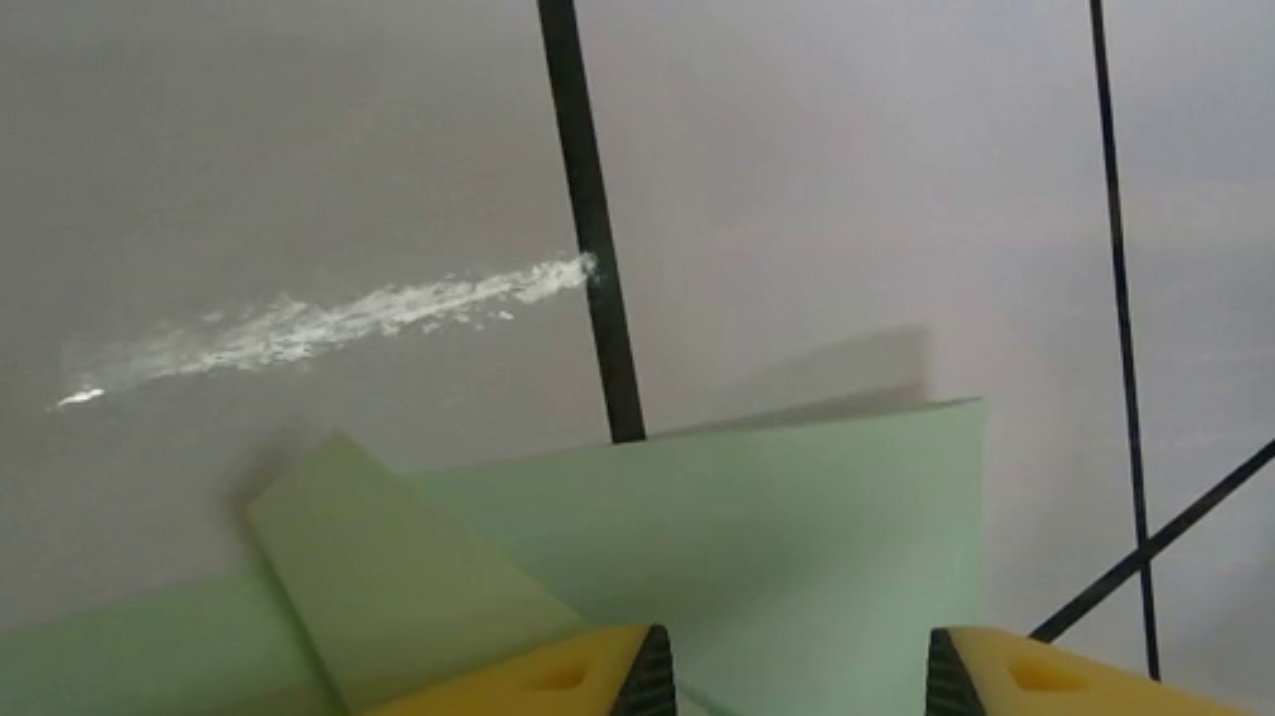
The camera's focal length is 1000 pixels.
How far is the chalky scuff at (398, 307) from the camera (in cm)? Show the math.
True size ≈ 4.1 cm
Opposite edges: (83, 374), (595, 266)
Apparent size = √((595 - 83)² + (374 - 266)²) = 523 px
Distance from the camera = focal length · true size / apparent size = 1000 · 4.1 / 523 = 7.8 cm
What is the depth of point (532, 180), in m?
0.091
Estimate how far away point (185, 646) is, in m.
0.072
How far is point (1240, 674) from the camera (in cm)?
20.5
